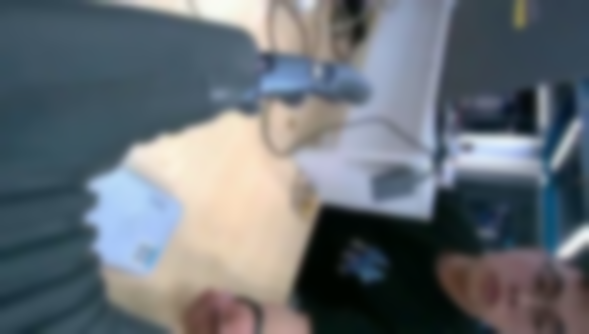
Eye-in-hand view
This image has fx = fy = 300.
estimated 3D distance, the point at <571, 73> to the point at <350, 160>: 33.2 cm
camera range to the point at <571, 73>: 36.1 cm
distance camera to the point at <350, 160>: 57.1 cm
